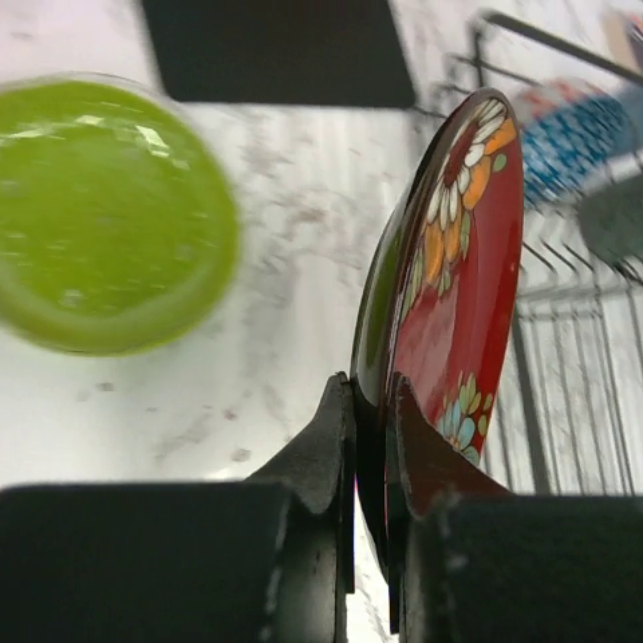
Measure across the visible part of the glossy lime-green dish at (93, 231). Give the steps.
Actual span ≈ 14.8 cm
Edges: (91, 82), (91, 354)
Apparent span = 354 - 82 = 272 px
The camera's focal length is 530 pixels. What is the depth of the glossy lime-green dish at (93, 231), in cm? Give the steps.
Distance = focal length × actual span / apparent span = 530 × 14.8 / 272 = 28.8 cm
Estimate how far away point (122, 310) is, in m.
0.283
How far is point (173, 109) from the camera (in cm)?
32.6
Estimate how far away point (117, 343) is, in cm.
27.2
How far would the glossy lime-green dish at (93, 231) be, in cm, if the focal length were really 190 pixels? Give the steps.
Distance = focal length × actual span / apparent span = 190 × 14.8 / 272 = 10.3 cm
